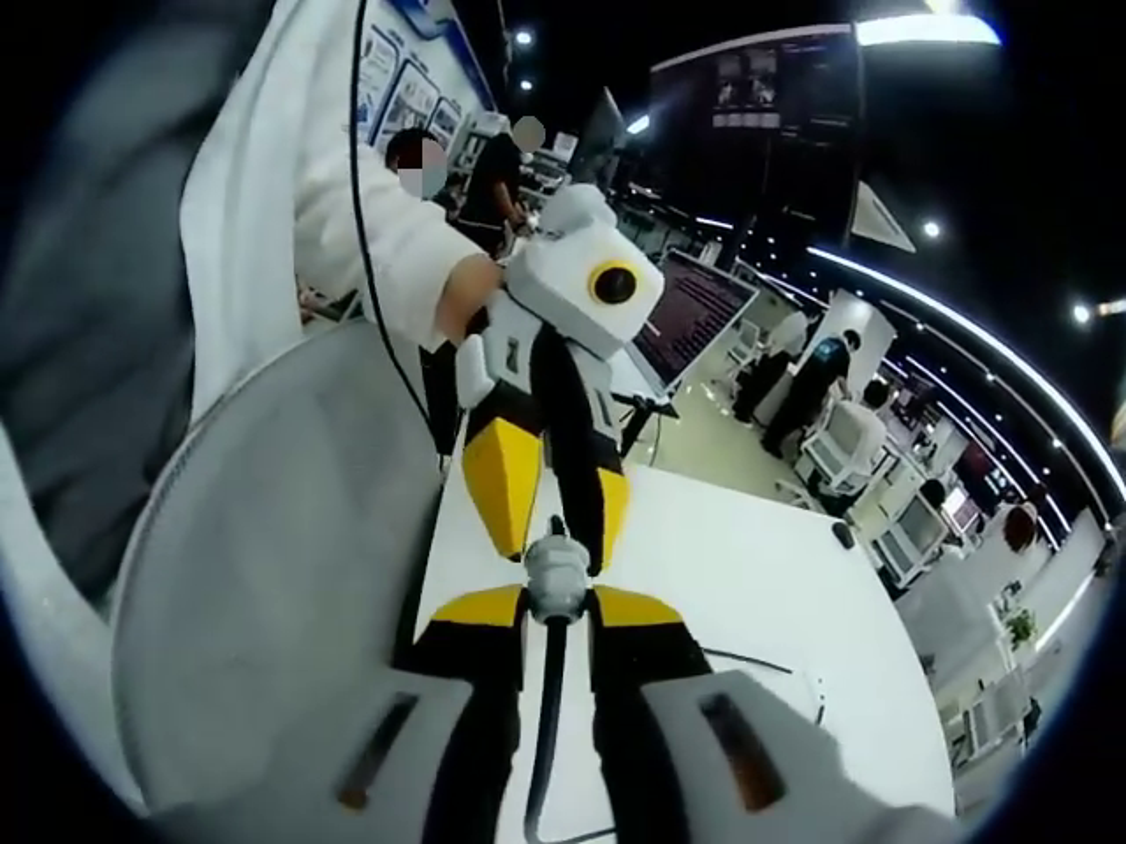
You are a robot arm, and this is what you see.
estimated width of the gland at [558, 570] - 2.1 cm.
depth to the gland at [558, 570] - 11.9 cm.
